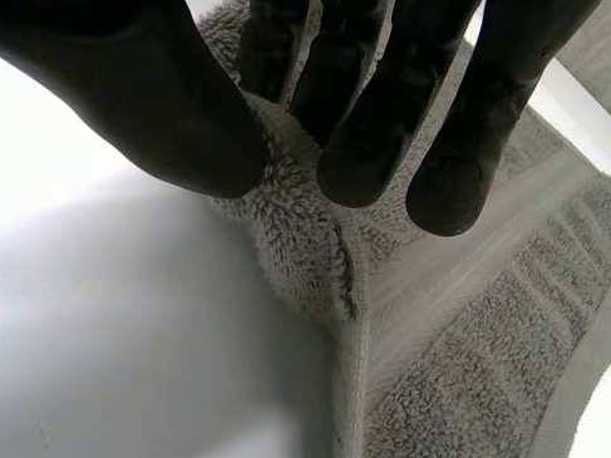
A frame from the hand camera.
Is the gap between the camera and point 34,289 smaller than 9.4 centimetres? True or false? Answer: False
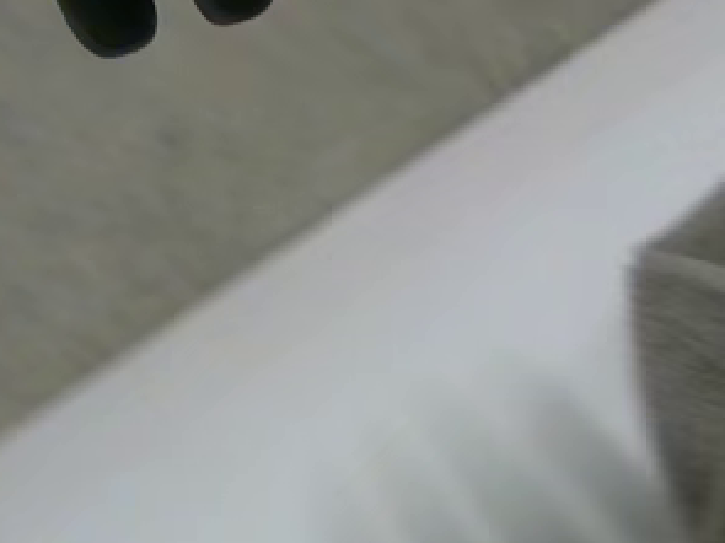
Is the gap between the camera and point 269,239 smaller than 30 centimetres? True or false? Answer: False
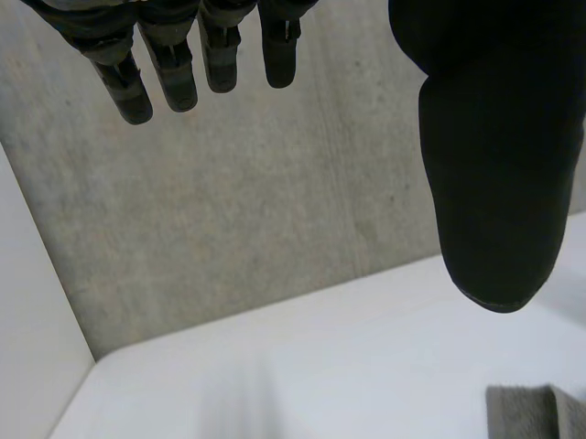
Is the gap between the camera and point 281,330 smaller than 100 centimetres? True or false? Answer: True
